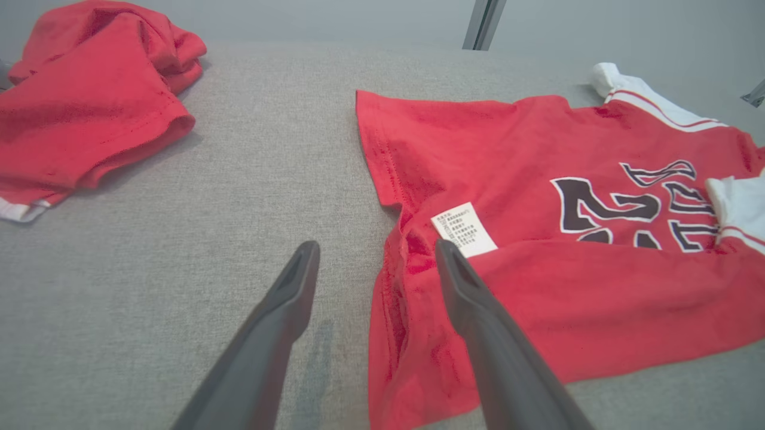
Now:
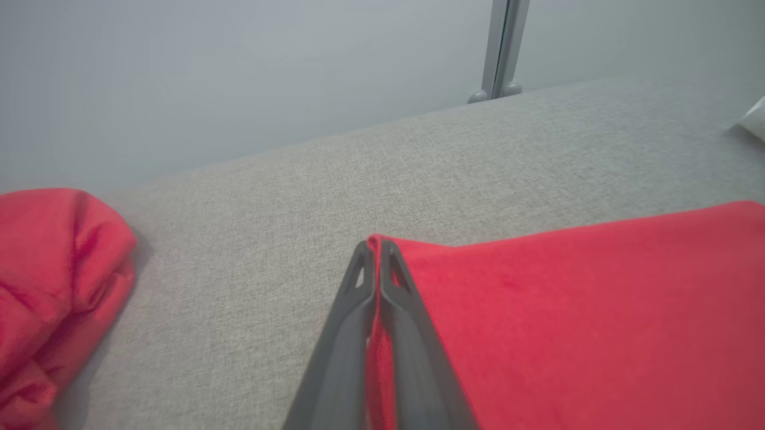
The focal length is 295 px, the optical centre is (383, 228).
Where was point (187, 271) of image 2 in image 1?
[237, 74]
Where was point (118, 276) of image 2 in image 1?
[195, 64]
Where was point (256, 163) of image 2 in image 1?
[280, 41]
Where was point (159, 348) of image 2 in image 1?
[222, 97]
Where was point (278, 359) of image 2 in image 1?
[291, 108]
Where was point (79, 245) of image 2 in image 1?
[175, 38]
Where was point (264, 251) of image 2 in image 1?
[285, 74]
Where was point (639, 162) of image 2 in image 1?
[514, 83]
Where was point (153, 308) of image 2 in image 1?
[216, 84]
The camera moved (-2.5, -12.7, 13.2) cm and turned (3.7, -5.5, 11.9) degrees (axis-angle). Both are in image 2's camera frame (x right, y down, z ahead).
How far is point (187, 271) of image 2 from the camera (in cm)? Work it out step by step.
Match in image 1: (237, 74)
Lens distortion: small
With the camera's turn undone = (237, 74) rotated by (-3.7, 5.5, -11.9) degrees = (250, 131)
Shift in y = 131 - 271 = -140 px
Pixels from centre = 131 - 228 = -97 px
Depth = (focal length * move down - pixels from centre * move ahead) / shift = (295 * (-12.7) - (-97) * 13.2) / (-140) = (-3746.5 - (-1280.4)) / (-140) = -2466.1 / (-140) = 17.6 cm
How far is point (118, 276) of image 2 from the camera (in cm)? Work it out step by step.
Match in image 1: (195, 64)
Lens distortion: too large to triangulate
Depth by eye ~ 16.0 cm
